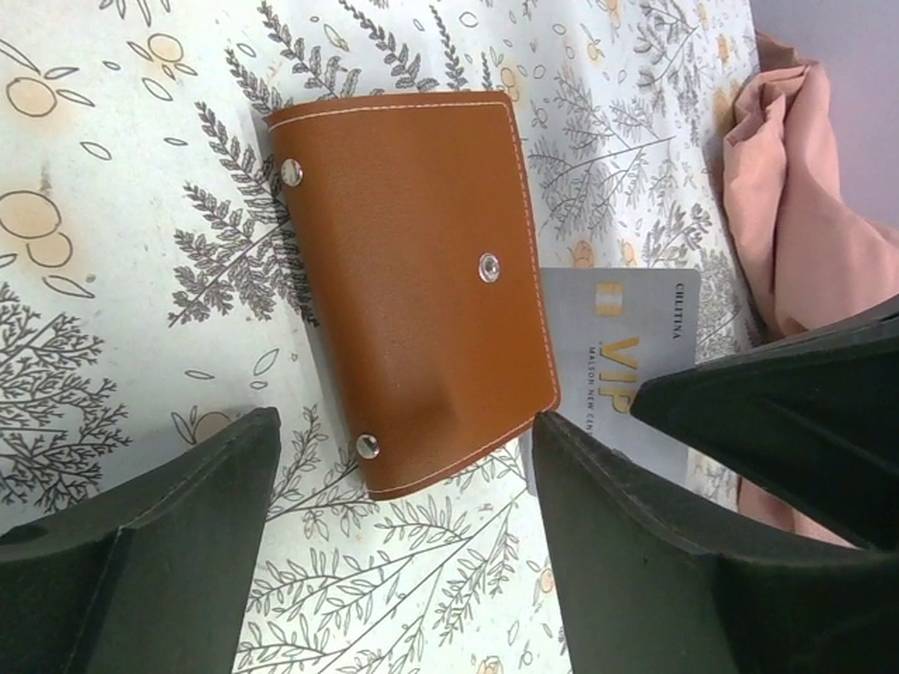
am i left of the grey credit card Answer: Yes
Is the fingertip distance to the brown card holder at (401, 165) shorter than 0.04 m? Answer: No
